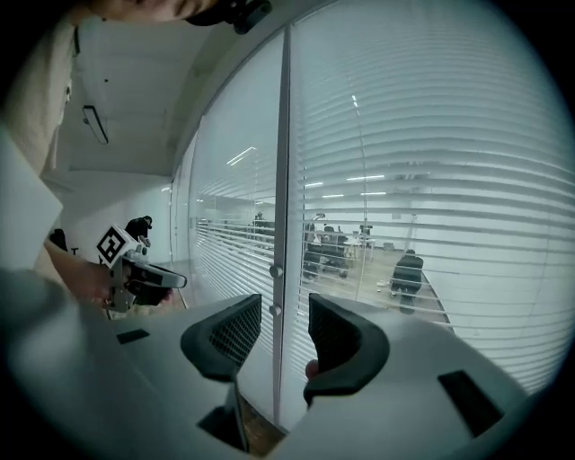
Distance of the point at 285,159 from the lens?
301 mm or so.

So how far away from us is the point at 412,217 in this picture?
The point at 412,217 sits about 155 mm away.

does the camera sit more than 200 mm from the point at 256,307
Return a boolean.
False

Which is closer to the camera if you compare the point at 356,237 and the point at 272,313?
The point at 356,237 is in front.

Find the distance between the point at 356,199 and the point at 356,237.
Approximately 65 mm.

